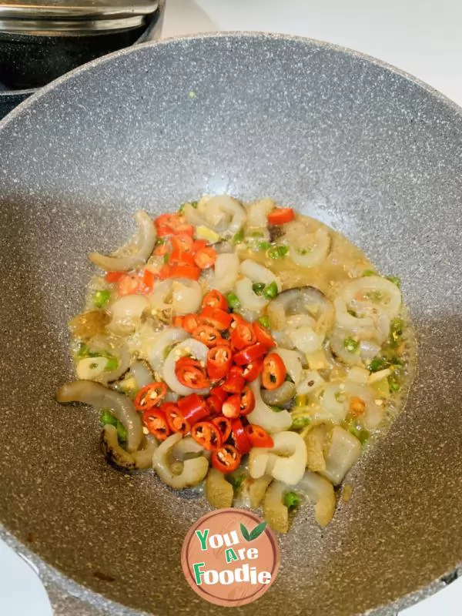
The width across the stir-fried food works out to 19 cm.
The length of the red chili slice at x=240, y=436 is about 2 cm.
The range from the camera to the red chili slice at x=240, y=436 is 42 cm.
